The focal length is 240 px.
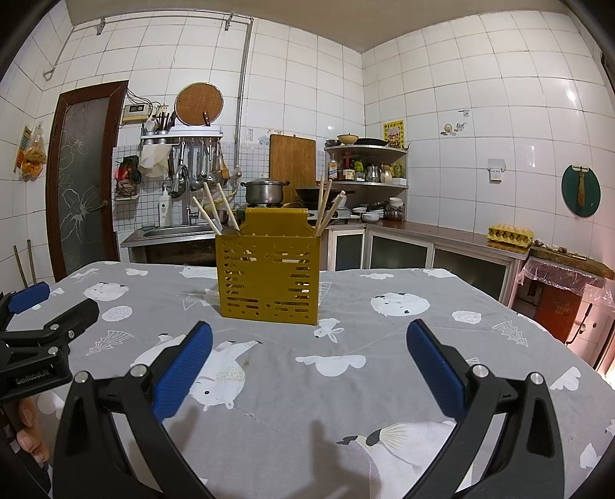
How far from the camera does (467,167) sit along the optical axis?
1413 mm

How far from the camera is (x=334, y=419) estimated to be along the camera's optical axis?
0.170m

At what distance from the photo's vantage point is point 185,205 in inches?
57.15

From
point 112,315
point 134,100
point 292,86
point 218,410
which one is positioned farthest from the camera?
point 292,86

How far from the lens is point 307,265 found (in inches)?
12.79

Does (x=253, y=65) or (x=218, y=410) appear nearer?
(x=218, y=410)

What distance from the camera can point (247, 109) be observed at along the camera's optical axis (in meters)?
1.568

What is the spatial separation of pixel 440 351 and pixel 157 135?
1727 mm

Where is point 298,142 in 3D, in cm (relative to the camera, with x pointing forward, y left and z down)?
(184.7, 8.0, -91.9)

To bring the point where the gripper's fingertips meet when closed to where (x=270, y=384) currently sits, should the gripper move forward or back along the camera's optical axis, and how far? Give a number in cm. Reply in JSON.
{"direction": "forward", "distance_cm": 8.4}

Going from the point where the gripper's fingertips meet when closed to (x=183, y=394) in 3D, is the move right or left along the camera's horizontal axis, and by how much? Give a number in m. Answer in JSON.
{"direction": "left", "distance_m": 0.050}

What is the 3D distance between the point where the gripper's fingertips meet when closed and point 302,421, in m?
0.118

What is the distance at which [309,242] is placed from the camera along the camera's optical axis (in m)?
0.319

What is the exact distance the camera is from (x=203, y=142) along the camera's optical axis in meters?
1.417

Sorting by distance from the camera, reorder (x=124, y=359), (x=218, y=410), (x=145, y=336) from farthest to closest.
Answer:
(x=145, y=336) → (x=124, y=359) → (x=218, y=410)

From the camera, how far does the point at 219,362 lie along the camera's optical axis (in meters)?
0.239

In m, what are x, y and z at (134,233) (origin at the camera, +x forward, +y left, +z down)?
(1.116, 1.019, -0.107)

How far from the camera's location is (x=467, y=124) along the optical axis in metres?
1.317

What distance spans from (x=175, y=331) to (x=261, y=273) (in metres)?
0.157

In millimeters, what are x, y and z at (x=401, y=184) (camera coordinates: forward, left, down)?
(1887, -811, -588)

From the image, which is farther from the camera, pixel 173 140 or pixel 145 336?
pixel 173 140

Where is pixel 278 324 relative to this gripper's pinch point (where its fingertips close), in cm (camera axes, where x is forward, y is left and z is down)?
(20.7, 4.6, 7.0)

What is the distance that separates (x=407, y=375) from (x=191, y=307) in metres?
0.342

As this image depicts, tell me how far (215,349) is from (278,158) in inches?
69.00

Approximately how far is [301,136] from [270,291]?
1867mm

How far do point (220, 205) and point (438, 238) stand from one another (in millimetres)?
1431
